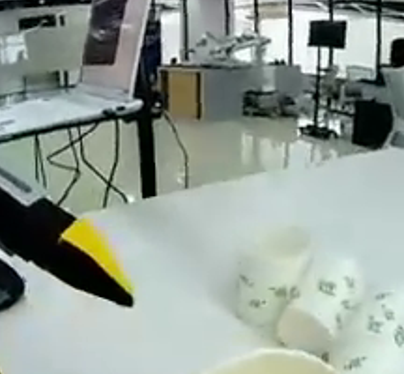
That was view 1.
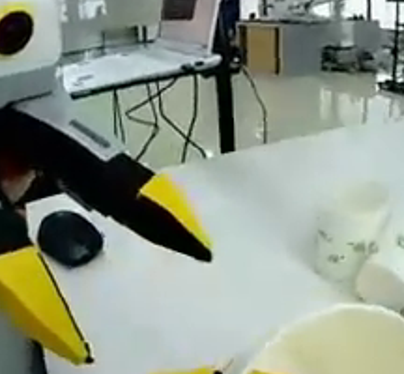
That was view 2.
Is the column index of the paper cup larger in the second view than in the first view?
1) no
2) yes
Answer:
2
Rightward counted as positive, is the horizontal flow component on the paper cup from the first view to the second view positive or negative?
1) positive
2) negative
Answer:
1
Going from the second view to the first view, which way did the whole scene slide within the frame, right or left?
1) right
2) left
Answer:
2
